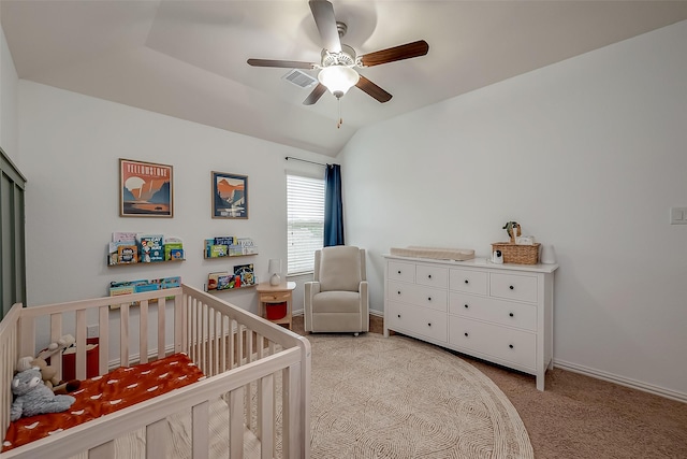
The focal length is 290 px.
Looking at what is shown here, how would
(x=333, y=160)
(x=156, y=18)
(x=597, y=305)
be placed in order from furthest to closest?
(x=333, y=160), (x=597, y=305), (x=156, y=18)

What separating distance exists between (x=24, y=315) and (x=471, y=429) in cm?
262

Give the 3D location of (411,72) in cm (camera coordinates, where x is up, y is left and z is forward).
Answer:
(149, -65, 272)

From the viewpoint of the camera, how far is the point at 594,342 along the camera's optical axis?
234 cm

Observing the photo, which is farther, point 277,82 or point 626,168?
point 277,82

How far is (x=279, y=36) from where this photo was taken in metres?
2.17

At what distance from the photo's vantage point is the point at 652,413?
1.88 metres

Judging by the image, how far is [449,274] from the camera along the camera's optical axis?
8.78ft

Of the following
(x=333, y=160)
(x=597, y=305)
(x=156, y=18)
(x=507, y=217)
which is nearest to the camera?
(x=156, y=18)

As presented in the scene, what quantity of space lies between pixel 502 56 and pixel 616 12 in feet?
2.30

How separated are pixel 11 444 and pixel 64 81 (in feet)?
7.97

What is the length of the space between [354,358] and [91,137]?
9.75 ft

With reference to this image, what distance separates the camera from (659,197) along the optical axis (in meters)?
2.08

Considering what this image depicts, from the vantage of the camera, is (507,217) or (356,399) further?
(507,217)

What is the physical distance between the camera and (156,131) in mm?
2754

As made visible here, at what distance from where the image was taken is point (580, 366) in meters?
2.40

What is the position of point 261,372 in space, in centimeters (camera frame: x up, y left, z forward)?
(-50, 29, 101)

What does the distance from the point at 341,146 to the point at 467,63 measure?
2112 mm

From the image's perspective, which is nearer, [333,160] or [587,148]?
[587,148]

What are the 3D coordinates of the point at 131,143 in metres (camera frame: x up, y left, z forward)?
(0.78, 1.93, 2.61)

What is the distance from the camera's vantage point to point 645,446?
1612 millimetres

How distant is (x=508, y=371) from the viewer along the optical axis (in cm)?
241

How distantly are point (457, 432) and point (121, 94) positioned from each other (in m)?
3.60
